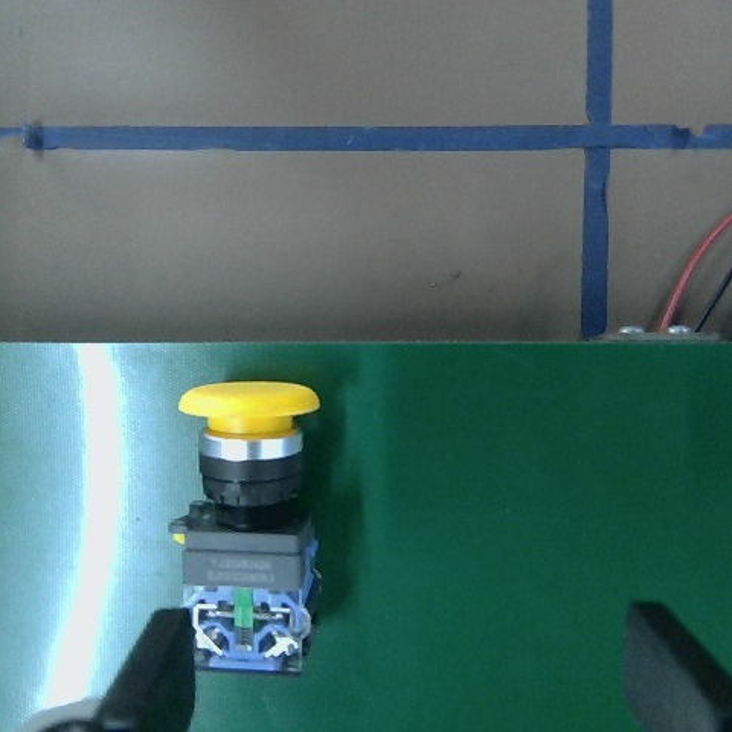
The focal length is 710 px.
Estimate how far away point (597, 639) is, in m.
0.22
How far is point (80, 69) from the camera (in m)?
0.31
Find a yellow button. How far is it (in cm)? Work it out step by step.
Position in the image: (249, 410)
Edge pixels: (180, 410), (316, 410)
Size in pixels = 316 − 180 = 136 px
Actual size ≈ 4.2 cm
Distance from the camera = focal length × actual size / size in pixels = 710 × 4.2 / 136 = 21.9 cm
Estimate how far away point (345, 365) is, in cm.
22.4
